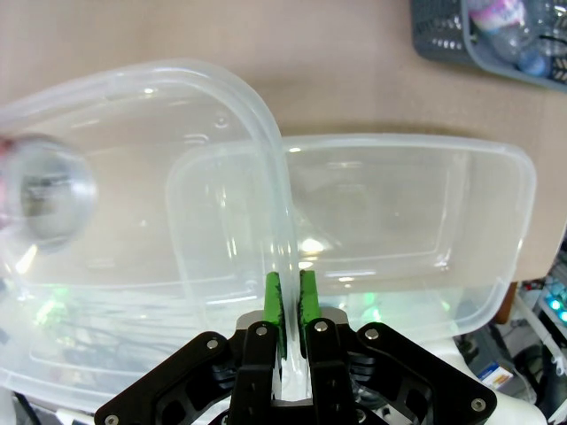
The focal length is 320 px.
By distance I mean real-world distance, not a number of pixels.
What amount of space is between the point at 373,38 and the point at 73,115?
0.326 m

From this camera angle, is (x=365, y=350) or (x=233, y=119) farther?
(x=233, y=119)

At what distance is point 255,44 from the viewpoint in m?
0.275

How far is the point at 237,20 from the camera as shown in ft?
0.867

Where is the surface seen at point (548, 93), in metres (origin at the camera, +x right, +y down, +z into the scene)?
(0.330, -0.157, 0.278)

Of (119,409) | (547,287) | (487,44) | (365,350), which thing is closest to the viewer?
(119,409)

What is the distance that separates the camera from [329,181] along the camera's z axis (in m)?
0.334

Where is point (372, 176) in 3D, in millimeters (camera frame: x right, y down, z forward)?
(94, -45, 331)

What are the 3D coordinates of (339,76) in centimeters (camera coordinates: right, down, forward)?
(5.4, -13.8, 28.8)

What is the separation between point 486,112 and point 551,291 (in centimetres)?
190.5

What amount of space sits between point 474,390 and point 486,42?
34.0 cm

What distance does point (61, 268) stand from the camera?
364 mm

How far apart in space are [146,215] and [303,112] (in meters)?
0.202

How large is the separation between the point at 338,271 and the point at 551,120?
0.345 metres

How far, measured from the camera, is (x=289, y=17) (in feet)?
0.863

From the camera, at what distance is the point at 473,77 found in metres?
0.281

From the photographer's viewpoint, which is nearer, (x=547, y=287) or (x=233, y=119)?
(x=233, y=119)

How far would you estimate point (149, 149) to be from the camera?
30.8cm

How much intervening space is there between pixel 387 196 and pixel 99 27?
14.43 inches

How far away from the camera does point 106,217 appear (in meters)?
0.339

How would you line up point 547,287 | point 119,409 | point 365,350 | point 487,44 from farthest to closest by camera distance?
point 547,287
point 487,44
point 365,350
point 119,409

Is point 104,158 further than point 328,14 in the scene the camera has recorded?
Yes

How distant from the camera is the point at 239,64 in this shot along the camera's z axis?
283 mm
